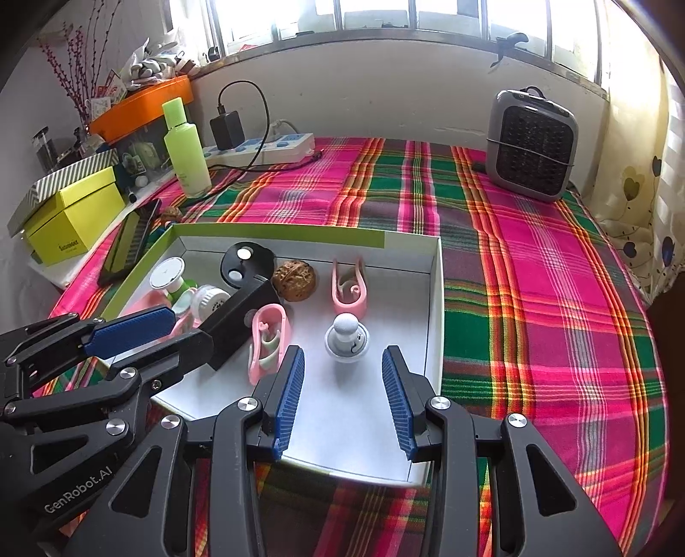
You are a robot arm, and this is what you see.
### Let me know the depth of the grey heater.
203 mm

### dist the walnut located at [293, 279] to the grey heater located at [531, 134]?
302 mm

### Before I do anything, I need to know how wide the walnut located at [293, 279] is.
29 mm

